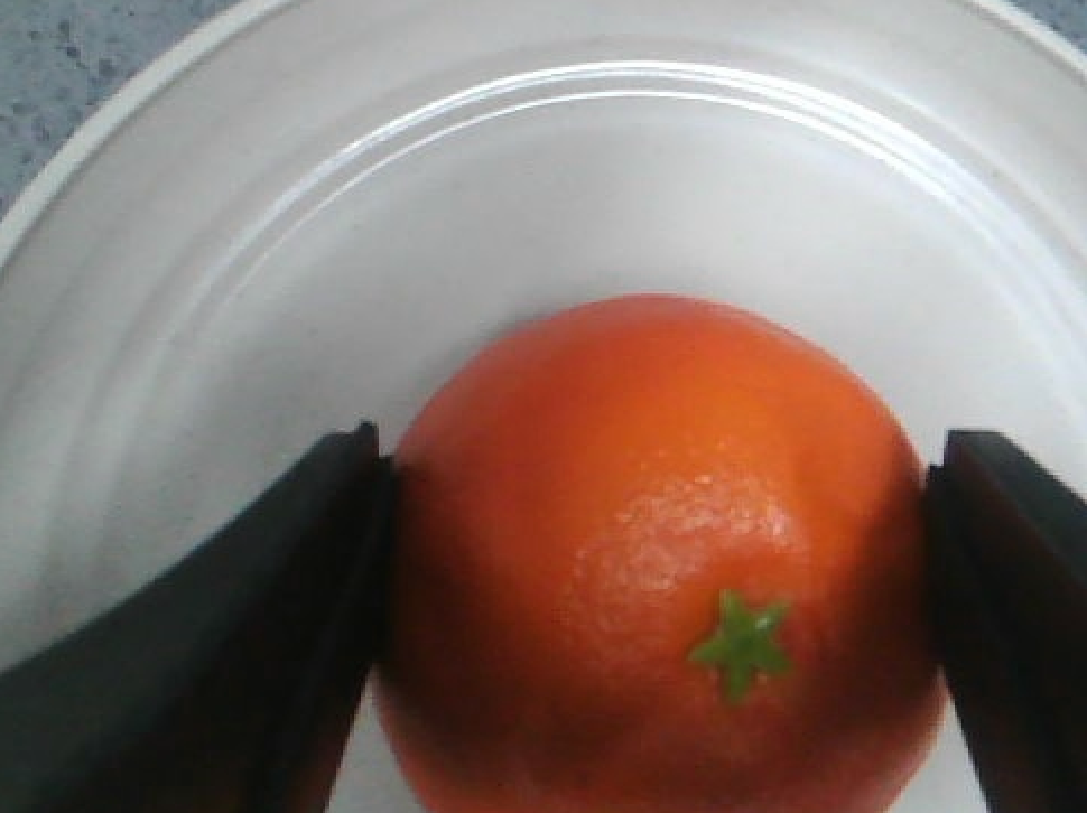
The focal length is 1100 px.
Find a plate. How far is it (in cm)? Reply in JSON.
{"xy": [496, 117], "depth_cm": 17.8}
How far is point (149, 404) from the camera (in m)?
0.16
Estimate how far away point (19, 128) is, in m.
0.17
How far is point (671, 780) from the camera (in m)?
0.10
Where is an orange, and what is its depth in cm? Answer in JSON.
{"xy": [662, 628], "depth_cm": 9.9}
